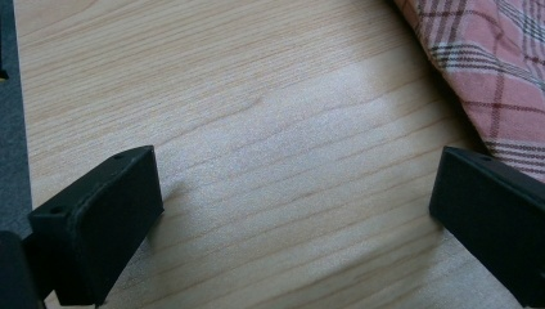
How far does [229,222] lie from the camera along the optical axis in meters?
0.096

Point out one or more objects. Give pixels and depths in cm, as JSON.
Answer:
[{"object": "plaid cloth", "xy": [489, 71], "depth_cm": 9.1}]

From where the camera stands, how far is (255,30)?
0.430 ft

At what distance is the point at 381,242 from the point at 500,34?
0.274 ft

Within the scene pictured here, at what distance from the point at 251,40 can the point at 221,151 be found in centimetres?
5.7

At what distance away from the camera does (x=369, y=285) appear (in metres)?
0.088

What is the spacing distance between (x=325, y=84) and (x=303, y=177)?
43 millimetres

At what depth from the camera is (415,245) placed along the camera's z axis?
0.093 m

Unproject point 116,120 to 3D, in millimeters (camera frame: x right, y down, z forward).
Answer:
(-63, -14, 112)

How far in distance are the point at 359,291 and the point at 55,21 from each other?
0.176m

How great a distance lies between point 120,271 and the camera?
2.64 inches

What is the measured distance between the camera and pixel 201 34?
0.427 ft

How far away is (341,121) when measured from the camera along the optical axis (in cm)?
11.1

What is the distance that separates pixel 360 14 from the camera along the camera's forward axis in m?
0.135

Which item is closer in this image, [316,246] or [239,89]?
[316,246]

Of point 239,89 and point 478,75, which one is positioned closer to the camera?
point 478,75

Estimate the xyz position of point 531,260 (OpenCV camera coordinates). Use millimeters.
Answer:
(54, 22, 58)

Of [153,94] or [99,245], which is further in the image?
[153,94]
